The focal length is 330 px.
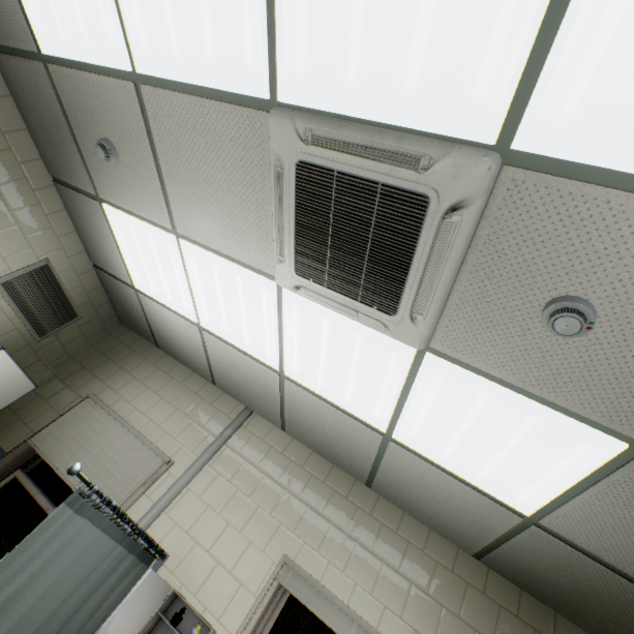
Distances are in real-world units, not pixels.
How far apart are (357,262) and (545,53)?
98 centimetres

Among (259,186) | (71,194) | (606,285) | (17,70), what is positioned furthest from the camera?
(71,194)

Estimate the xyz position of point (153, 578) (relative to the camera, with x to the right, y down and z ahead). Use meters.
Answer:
(-1.09, 1.74, 2.24)

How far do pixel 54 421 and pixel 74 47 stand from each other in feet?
10.9

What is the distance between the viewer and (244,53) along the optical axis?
144 cm

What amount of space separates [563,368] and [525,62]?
3.89ft

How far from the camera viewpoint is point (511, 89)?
1031 mm

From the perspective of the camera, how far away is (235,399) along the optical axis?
3.81m

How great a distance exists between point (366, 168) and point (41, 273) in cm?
378

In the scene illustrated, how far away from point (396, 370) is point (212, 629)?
218 centimetres

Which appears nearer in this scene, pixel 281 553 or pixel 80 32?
pixel 80 32

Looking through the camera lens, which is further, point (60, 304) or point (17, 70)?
point (60, 304)

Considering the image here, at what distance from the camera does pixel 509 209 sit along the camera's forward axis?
48.0 inches

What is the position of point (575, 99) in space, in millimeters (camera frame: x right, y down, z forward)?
(765, -643, 967)

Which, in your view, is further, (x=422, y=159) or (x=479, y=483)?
(x=479, y=483)

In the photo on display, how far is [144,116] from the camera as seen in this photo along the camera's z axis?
6.69 feet

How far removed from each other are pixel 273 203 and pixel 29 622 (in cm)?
228

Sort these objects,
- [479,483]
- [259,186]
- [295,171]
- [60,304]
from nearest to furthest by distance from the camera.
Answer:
[295,171] < [259,186] < [479,483] < [60,304]

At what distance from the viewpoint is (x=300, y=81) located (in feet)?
4.52

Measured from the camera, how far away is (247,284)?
2.41 m

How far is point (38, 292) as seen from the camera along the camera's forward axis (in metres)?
3.55

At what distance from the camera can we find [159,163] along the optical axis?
2.21 metres

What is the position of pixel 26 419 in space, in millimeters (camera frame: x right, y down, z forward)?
(-3058, 1075, 3513)
